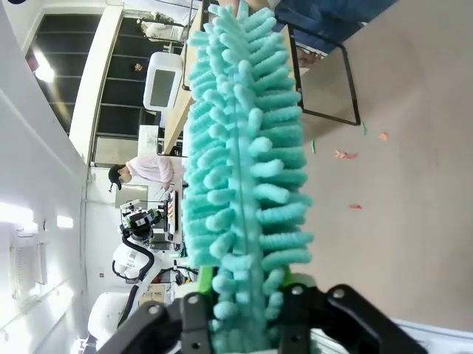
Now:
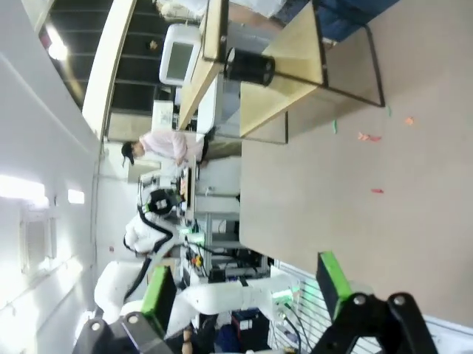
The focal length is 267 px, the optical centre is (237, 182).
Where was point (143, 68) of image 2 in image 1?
[128, 90]
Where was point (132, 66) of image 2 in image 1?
[117, 89]
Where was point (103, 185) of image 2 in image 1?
[90, 210]
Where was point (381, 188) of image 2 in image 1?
[359, 203]
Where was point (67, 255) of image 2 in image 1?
[58, 281]
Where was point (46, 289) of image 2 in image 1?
[37, 315]
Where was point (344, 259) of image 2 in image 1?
[328, 273]
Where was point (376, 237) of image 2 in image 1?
[357, 250]
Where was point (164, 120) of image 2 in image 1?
[150, 143]
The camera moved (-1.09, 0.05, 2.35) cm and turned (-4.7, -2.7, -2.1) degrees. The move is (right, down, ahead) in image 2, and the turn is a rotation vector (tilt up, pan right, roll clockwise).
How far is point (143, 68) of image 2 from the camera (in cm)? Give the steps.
In image 1: (128, 90)
Lens distortion: too large to triangulate
Estimated depth ~ 494.2 cm
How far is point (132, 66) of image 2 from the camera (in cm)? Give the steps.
In image 1: (117, 89)
Lens distortion: too large to triangulate
Estimated depth ~ 485.6 cm
